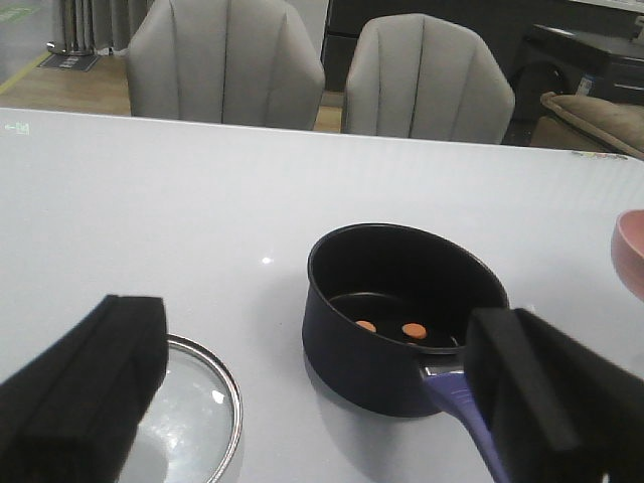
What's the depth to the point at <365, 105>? Close to 129.2cm.
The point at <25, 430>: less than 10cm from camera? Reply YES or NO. YES
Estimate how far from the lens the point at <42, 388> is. 7.1cm or so.
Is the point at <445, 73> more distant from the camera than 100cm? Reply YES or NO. YES
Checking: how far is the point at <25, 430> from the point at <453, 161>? Around 89.6cm, point to point.
